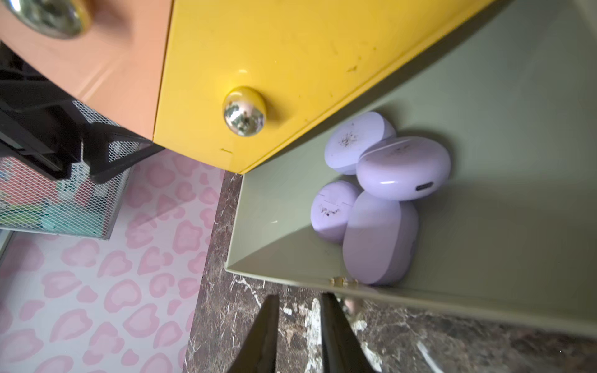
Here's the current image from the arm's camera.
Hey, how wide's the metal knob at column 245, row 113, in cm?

2.0 cm

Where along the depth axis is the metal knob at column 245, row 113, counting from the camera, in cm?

9.8 cm

